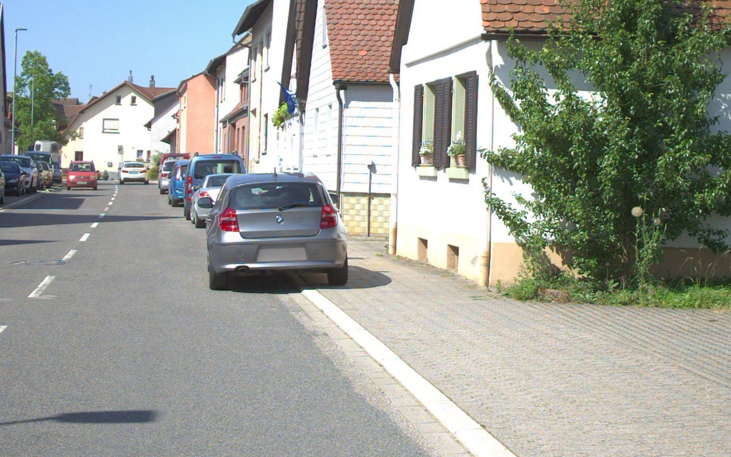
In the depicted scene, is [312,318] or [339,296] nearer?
[312,318]

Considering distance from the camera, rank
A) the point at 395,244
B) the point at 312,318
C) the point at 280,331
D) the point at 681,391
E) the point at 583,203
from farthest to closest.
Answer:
the point at 395,244
the point at 583,203
the point at 312,318
the point at 280,331
the point at 681,391

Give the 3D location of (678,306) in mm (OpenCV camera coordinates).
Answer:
(3381, 833, 15584)

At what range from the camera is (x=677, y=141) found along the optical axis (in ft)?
56.9

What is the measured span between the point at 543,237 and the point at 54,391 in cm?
862

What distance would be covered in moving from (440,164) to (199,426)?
1381 centimetres

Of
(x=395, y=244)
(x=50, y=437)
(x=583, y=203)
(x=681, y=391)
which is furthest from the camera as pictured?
(x=395, y=244)

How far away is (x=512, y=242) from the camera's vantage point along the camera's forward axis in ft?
57.9

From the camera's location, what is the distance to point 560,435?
7.90 metres

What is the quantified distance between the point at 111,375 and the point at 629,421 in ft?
12.4

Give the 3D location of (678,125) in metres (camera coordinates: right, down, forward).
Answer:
(3.69, -1.20, 17.00)

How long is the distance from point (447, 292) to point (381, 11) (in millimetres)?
16417

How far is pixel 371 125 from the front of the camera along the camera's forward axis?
30706mm

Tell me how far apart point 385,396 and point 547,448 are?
1.96 metres

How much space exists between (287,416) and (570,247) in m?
9.45

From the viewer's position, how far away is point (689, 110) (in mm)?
15876

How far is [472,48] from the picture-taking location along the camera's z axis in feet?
65.4

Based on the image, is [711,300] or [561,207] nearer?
[711,300]

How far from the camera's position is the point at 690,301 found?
51.9ft

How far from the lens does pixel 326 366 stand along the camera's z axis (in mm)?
10685

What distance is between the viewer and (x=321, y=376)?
10.2m

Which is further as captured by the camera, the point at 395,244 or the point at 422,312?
the point at 395,244

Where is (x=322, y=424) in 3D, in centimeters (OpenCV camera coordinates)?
(-24, 111, 821)
